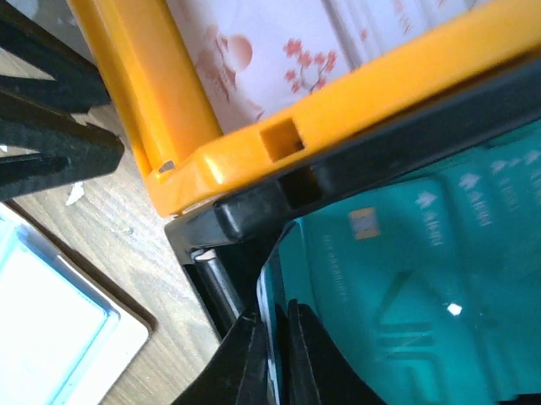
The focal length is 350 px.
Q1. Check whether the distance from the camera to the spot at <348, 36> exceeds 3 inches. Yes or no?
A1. Yes

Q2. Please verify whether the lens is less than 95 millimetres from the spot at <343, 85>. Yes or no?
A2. Yes

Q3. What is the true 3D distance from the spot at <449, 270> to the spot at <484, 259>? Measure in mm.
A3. 11 millimetres

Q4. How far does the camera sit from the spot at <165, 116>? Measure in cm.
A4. 10.7 centimetres

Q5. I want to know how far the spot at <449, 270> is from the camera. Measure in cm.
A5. 11.2 centimetres

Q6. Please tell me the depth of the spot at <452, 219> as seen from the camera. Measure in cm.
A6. 11.0 centimetres

